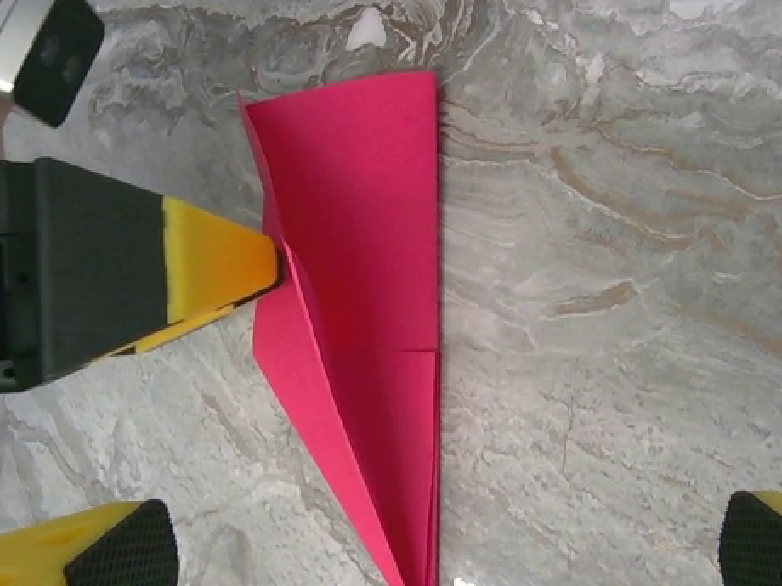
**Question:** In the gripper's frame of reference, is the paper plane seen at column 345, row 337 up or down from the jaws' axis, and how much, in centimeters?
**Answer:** down 4.7 centimeters

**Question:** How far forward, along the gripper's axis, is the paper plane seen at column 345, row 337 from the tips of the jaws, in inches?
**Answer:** 5.2 inches

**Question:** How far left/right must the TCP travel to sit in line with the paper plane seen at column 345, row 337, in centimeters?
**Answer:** left 3.4 centimeters

